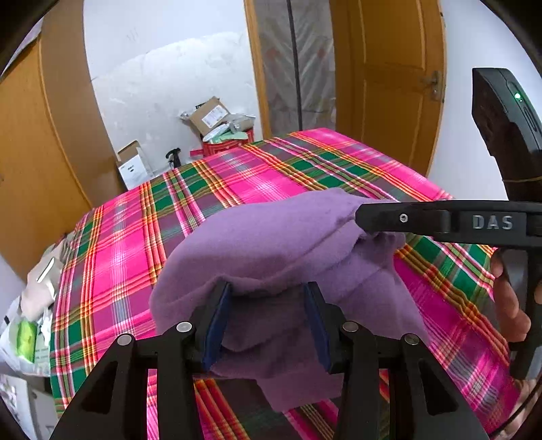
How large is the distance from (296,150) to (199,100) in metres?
0.94

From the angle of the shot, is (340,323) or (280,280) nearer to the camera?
(340,323)

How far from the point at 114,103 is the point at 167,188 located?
998mm

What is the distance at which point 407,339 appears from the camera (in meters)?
0.06

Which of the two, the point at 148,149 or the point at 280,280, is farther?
the point at 148,149

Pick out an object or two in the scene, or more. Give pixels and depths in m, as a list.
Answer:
- plaid bedspread (271, 183): 0.364 m
- folded purple fleece garment (271, 244): 0.144 m

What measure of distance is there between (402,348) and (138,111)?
1.38 meters

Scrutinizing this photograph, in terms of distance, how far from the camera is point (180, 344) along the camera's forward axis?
2.60 inches

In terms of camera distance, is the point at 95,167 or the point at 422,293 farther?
the point at 95,167

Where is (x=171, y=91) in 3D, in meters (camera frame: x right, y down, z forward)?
(-0.562, -0.816, 0.901)

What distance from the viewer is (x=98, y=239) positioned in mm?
315

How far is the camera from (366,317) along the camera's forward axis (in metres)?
0.12

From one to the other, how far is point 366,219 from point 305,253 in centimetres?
4.9

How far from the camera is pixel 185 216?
32.6cm

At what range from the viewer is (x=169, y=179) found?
437mm

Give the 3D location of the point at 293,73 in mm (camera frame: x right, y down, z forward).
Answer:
(191, -1285, 1323)

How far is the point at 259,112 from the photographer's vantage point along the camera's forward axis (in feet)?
3.95

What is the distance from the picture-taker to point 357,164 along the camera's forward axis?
393mm
